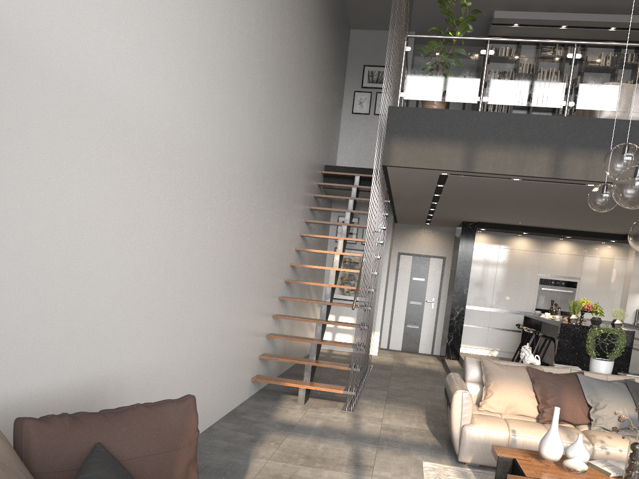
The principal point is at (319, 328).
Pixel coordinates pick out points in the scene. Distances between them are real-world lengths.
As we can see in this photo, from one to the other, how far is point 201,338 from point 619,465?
3.20 m

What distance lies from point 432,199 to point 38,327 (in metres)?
6.24

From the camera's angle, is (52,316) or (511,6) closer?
(52,316)

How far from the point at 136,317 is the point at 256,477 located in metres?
1.41

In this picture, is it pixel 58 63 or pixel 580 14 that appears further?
pixel 580 14

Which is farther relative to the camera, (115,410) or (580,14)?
(580,14)

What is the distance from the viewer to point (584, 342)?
23.0 ft

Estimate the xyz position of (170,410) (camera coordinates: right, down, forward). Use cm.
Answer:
(-62, 34, 227)

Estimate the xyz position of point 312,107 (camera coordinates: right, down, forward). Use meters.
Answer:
(-0.09, -3.08, 7.62)

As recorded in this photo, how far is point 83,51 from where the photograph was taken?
99.0 inches

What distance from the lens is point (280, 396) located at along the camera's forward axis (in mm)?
6341

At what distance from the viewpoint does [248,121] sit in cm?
494

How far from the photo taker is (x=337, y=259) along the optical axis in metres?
7.51

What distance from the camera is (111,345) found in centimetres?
307

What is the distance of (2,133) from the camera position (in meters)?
2.10

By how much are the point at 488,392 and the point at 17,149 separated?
4.13 m

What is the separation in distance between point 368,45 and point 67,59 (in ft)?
29.0

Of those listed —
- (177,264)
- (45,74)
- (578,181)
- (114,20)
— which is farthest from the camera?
(578,181)

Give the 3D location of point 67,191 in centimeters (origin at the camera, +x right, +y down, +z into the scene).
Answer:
(-116, -63, 253)

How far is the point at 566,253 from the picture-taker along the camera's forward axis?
9.91m

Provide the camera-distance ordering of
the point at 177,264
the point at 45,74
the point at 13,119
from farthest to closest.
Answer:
the point at 177,264, the point at 45,74, the point at 13,119

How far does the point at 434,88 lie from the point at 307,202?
284cm

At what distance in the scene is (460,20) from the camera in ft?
19.2
